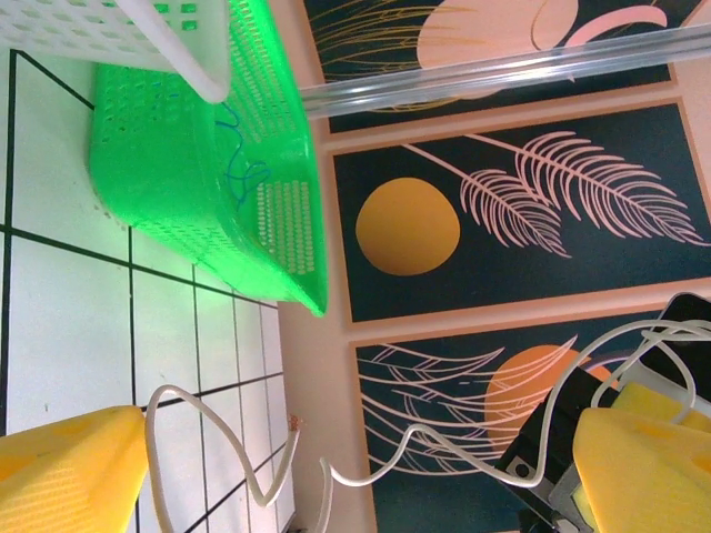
How far up or down in the gripper frame must the TCP shift to be aligned with the green basket near <213, 180>?
=> up by 0.011 m
How far must the arm move sideways so the gripper is aligned with the green basket near <213, 180>?
=> left by 0.076 m
